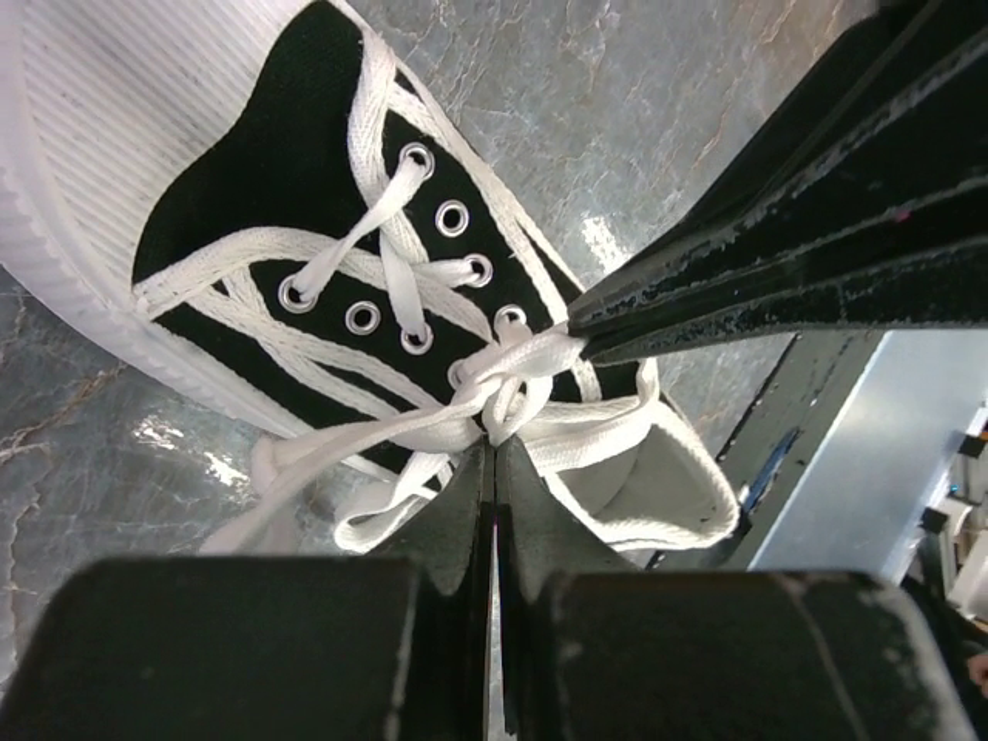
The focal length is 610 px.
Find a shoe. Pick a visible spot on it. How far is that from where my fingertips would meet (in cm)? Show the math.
Where the fingertips would meet: at (495, 448), depth ≈ 14.9 cm
Shoe: at (244, 201), depth ≈ 12.5 cm
Ahead = object depth − fingertip depth = 12.5 − 14.9 = -2.4 cm
Right of the fingertips ≈ -5.2 cm
Down from the fingertips ≈ -5.4 cm
Straight-line distance = √(ahead² + right² + down²) = √((-2.4)² + (-5.2)² + (-5.4)²) = 7.9 cm
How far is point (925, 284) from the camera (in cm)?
7.6
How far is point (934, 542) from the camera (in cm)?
75.7
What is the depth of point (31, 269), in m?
0.116
